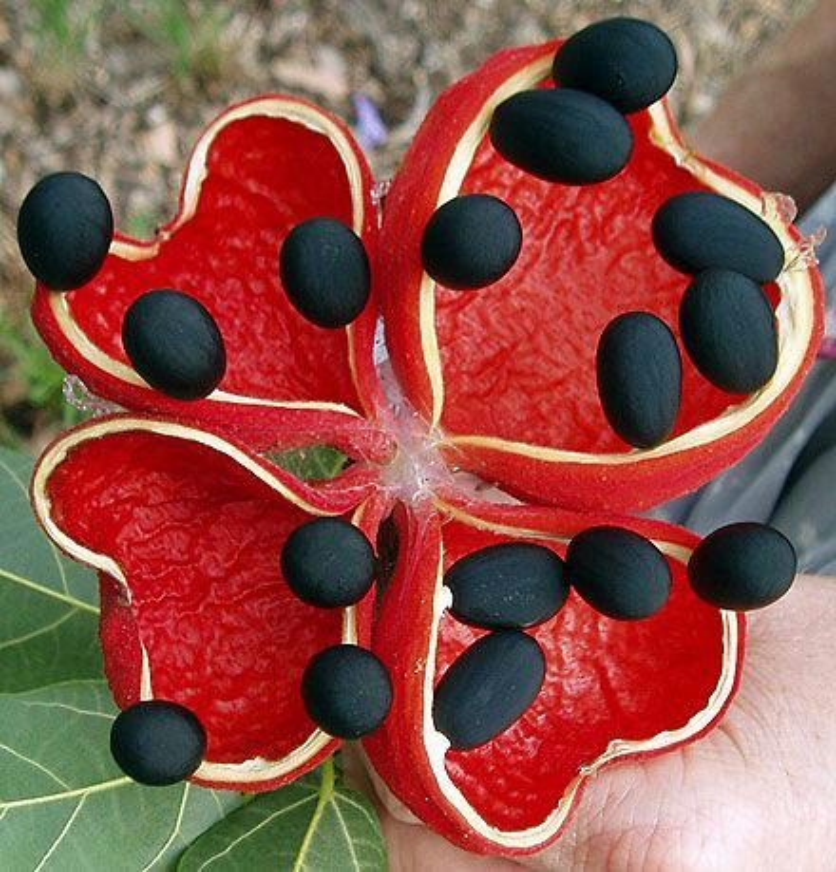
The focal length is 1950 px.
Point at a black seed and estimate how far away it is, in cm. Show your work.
Pixel: (561, 135)
Endpoints: (491, 122), (631, 151)
Size in pixels = sqrt((631 - 491)^2 + (151 - 122)^2) = 143 px
Physical size ≈ 1.5 cm
Distance = focal length * physical size / size in pixels = 1950 * 1.5 / 143 = 20.5 cm
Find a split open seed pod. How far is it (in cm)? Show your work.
Pixel: (565, 306)
Endpoints: (428, 116), (702, 481)
Size in pixels = sqrt((702 - 428)^2 + (481 - 116)^2) = 456 px
Physical size ≈ 5.3 cm
Distance = focal length * physical size / size in pixels = 1950 * 5.3 / 456 = 22.7 cm
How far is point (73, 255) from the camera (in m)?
0.21
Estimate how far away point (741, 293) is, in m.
0.20
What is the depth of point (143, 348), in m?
0.20
